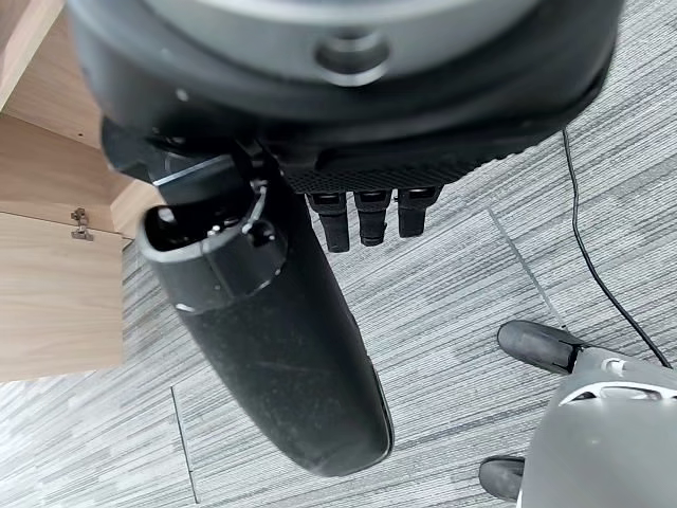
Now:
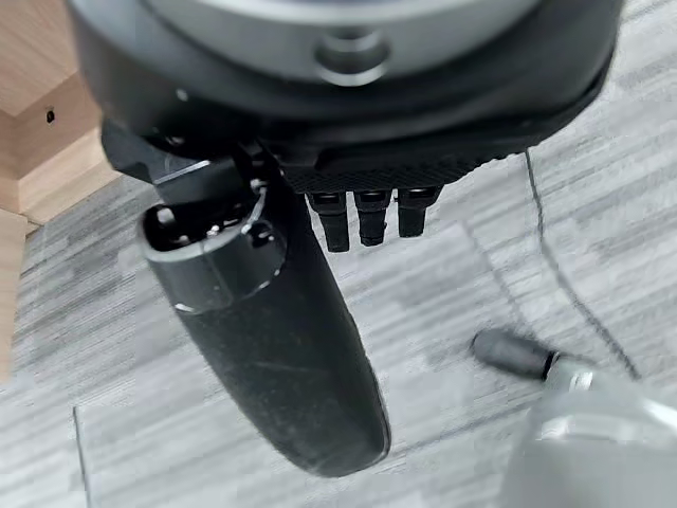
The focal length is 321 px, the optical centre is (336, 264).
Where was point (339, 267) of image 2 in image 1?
[367, 261]
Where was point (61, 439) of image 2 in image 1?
[165, 413]
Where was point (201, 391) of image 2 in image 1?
hidden
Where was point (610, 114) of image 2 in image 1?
[655, 75]
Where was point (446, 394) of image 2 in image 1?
[475, 384]
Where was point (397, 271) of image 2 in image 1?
[423, 265]
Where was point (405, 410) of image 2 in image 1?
[436, 397]
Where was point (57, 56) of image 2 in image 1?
hidden
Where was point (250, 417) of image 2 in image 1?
on the gripper
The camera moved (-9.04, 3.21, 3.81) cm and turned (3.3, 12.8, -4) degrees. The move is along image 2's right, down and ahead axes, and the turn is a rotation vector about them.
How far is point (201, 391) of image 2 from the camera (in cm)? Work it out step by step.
In image 1: hidden, so can't triangulate
Depth by eye ≈ 67.1 cm
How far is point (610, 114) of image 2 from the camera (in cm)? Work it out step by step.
In image 1: (655, 75)
Lens distortion: too large to triangulate
Depth by eye ≈ 55.2 cm
